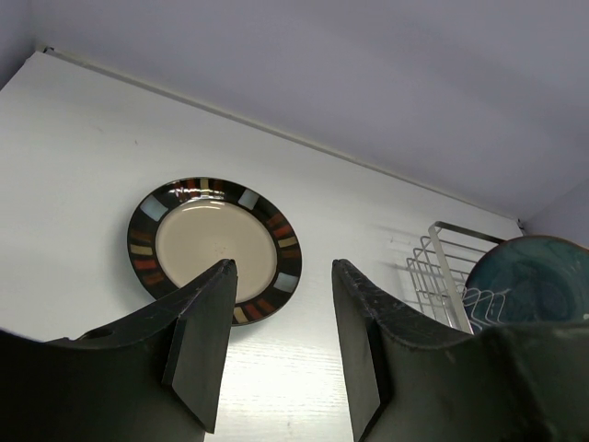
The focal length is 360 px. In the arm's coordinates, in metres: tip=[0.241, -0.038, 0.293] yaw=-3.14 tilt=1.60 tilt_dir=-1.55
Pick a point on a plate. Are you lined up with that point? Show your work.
Plate: pixel (193, 223)
Going straight down, the gripper lands at: (170, 417)
Gap right in the picture ≈ -0.024 m (measured in the arm's xy plane; from this camera angle, the point appears right of the landing spot)
Gap up in the picture ≈ 0.222 m
Picture right, in the arm's axes = (cos(yaw), sin(yaw)) = (cos(-3.14), sin(-3.14)) = (-1.000, -0.002)
Picture up, in the arm's axes = (-sin(yaw), cos(yaw)) = (0.002, -1.000)
Move = gap right × picture right + gap up × picture up = -0.024 × (-1.000, -0.002) + 0.222 × (0.002, -1.000) = (0.024, -0.222) m
Target = tip + move = (0.241, -0.038) + (0.024, -0.222) = (0.265, -0.260) m
Length of the move = √(0.024² + (-0.222)²) = 0.223 m
Lined up (within 0.02 m)? 0.223 ≥ 0.02, so no
